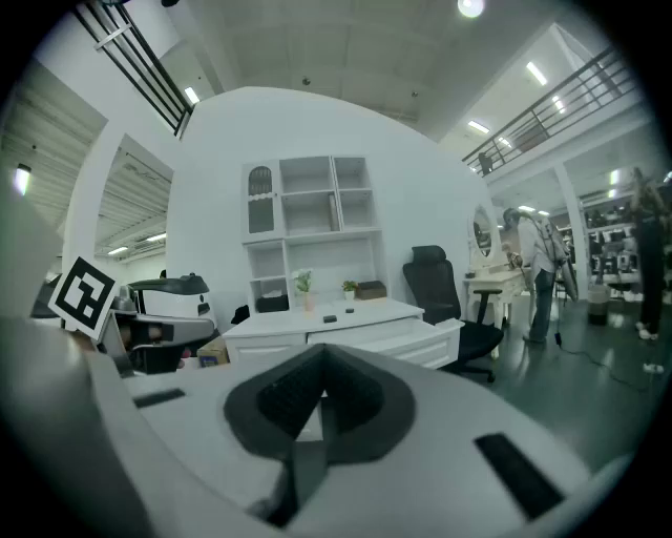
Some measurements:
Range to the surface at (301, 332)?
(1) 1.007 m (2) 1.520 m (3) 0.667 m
3
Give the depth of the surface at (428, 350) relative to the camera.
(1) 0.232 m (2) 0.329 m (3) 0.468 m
3
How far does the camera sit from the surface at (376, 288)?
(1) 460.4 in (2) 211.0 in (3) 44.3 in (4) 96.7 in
3
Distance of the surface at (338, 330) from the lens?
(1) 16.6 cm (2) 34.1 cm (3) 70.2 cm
3
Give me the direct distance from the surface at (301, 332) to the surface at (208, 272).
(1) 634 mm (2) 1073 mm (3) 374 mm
2
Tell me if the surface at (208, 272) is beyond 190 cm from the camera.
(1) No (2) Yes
1
